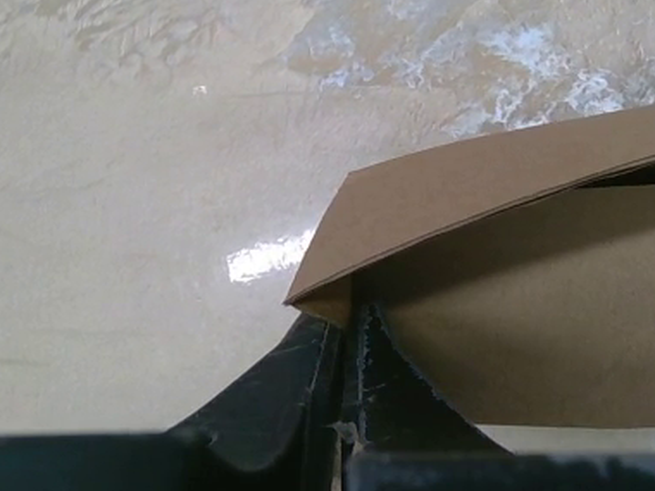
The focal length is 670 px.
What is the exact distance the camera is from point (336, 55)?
253mm

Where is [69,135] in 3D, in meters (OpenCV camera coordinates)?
(-0.110, -0.048, 0.297)

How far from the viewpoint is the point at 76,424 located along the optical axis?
0.29 m

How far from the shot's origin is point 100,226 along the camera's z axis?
0.950ft

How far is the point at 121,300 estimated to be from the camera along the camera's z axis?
284mm

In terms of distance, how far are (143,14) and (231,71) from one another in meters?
0.05

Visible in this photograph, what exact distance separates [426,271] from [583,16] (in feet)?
0.43

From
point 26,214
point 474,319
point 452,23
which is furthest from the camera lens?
point 26,214

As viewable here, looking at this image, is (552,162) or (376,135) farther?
(376,135)

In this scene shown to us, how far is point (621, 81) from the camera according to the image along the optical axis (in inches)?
8.48

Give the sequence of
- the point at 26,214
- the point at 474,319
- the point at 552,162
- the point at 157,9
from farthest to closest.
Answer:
the point at 26,214
the point at 157,9
the point at 474,319
the point at 552,162

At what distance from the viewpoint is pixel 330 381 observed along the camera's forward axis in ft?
0.32

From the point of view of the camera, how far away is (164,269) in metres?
0.28

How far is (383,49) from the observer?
246 millimetres

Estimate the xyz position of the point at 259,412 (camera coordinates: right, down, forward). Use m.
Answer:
(-0.008, 0.021, 0.086)

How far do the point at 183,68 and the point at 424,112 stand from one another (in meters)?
0.10

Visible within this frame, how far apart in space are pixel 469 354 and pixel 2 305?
0.774 ft

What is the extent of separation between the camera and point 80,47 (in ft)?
0.97

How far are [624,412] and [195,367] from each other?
17.3 centimetres

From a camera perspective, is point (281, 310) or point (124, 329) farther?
point (124, 329)

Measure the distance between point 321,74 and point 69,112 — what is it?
0.12m

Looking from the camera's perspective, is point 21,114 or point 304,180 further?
point 21,114

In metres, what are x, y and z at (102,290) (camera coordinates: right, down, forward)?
(-0.092, 0.018, 0.288)
